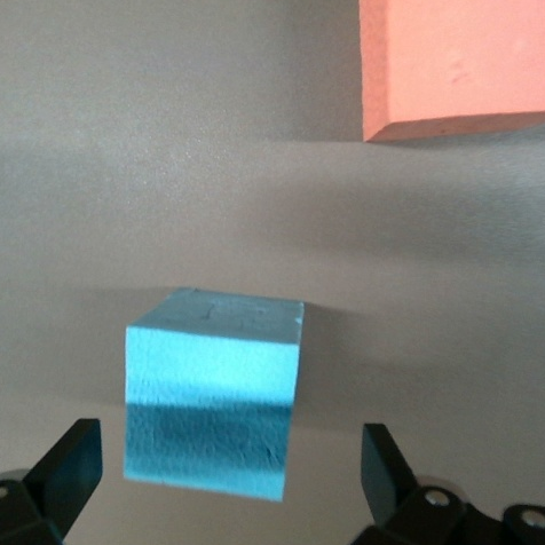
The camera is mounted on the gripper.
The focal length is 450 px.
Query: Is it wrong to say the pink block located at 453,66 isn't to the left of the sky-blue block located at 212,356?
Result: No
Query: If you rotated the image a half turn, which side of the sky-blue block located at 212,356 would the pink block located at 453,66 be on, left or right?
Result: Left
